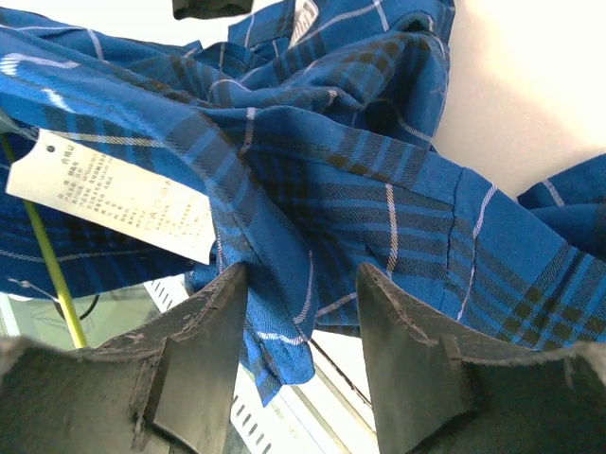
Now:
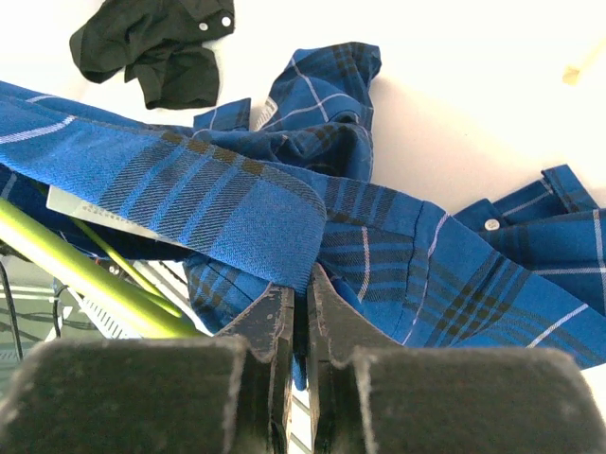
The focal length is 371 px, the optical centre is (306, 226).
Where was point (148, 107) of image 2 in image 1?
[176, 16]
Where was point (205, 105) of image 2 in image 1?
[239, 12]
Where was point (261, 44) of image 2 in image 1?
out of view
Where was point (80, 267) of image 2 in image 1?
moved
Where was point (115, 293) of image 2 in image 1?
moved
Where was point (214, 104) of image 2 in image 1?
[249, 10]
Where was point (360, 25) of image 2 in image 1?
out of view
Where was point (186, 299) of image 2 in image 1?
hidden
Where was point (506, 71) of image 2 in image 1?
out of view
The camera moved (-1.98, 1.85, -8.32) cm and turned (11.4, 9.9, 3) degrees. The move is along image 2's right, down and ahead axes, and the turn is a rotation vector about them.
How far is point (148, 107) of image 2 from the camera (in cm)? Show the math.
Match in image 1: (176, 16)
Lens distortion: small
Without the rotation = (176, 16) rotated by (-11.4, -9.9, -3) degrees = (105, 101)
Shift in x = 105 - 148 = -43 px
Pixels from centre = 105 - 306 = -201 px
Depth = (focal length * move right - pixels from centre * move ahead) / shift = (371 * (-1.98) - (-201) * (-8.32)) / (-43) = (-734.58 - 1672.32) / (-43) = -2406.9 / (-43) = 56.0 cm
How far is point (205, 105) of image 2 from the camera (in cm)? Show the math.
Match in image 1: (239, 12)
Lens distortion: small
Without the rotation = (239, 12) rotated by (-11.4, -9.9, -3) degrees = (170, 99)
Shift in x = 170 - 205 = -35 px
Pixels from centre = 170 - 306 = -136 px
Depth = (focal length * move right - pixels from centre * move ahead) / shift = (371 * (-1.98) - (-136) * (-8.32)) / (-35) = (-734.58 - 1131.52) / (-35) = -1866.1 / (-35) = 53.3 cm
